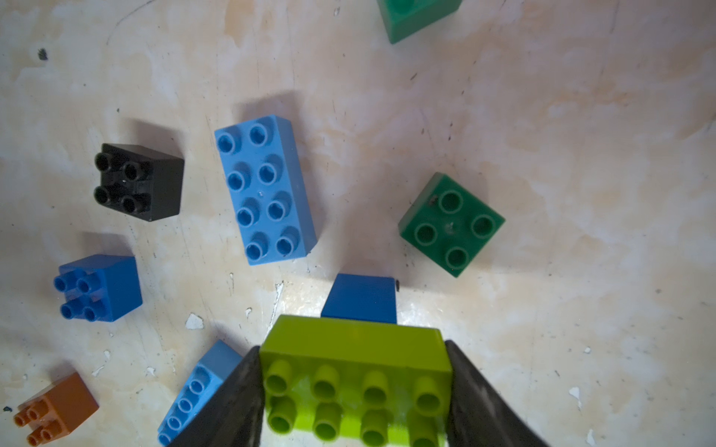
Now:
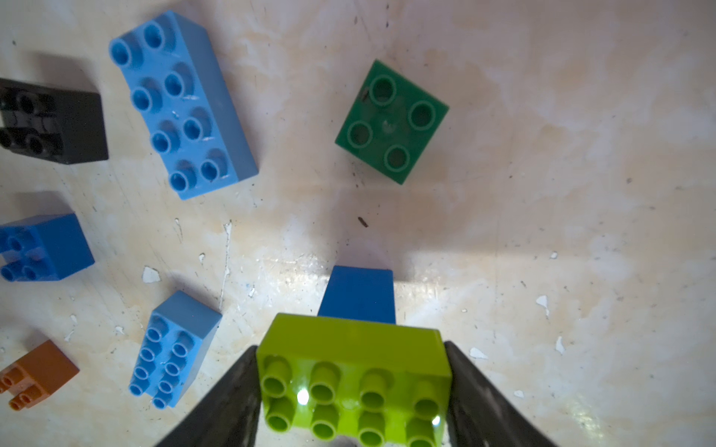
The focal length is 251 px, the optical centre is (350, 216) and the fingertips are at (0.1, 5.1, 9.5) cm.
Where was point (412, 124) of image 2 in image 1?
[473, 232]
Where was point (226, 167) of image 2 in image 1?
[297, 243]
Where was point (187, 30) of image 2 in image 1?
[282, 129]
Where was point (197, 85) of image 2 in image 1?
[284, 174]
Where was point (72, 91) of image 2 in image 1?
[166, 159]
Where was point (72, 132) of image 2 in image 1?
[159, 194]
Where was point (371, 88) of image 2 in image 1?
[440, 198]
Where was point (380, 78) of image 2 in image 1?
[449, 192]
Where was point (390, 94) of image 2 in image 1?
[456, 205]
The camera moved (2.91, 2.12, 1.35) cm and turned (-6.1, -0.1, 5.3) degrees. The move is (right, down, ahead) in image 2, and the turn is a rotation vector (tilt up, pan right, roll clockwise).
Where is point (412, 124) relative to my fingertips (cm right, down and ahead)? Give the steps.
In image 1: (473, 232)
Lens distortion: small, but non-square pixels can throw off triangulation
Depth by eye ≈ 9.1 cm
Right of the camera ≈ 2.2 cm
Down from the camera ≈ -3.1 cm
From the fingertips = (right, down, depth) - fingertips = (2.2, -3.1, 9.1) - (0.1, 5.1, 9.5) = (2.1, -8.2, -0.4) cm
If I closed now, would that point be between the fingertips? no
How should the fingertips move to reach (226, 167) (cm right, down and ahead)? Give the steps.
In image 1: (297, 243)
Lens distortion: small
Without the rotation = (297, 243) rotated by (6.1, 0.1, -5.3) degrees = (299, 221)
Disparity in x = 299 - 226 = 73 px
Pixels from centre = 299 - 350 = -51 px
Depth = (focal length * move right - pixels from centre * move ahead) / disparity = (251 * 2.91 - (-51) * 1.35) / 73 = (730.41 - (-68.85)) / 73 = 799.26 / 73 = 10.9 cm
Right of the camera = (x - centre x) * depth / focal length = (226 - 350) * 10.9 / 251 = -5.4 cm
Down from the camera = (y - centre y) * depth / focal length = (167 - 216) * 10.9 / 251 = -2.1 cm
From the fingertips = (right, down, depth) - fingertips = (-5.4, -2.1, 10.9) - (0.1, 5.1, 9.5) = (-5.5, -7.2, 1.4) cm
If I closed now, would that point be between the fingertips? no
